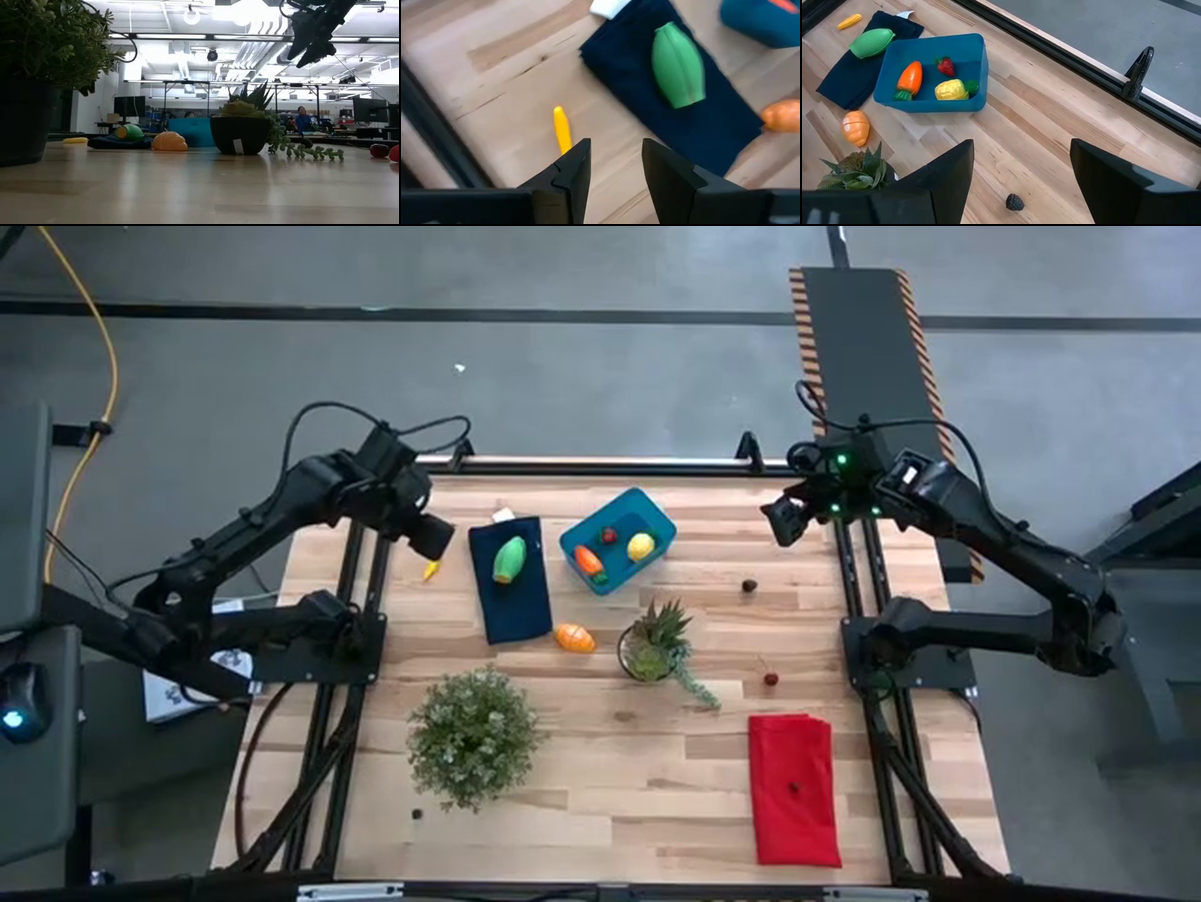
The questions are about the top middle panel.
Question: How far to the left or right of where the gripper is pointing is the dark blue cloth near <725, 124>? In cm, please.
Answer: right 14.7 cm

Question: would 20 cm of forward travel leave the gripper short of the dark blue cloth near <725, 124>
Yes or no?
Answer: no

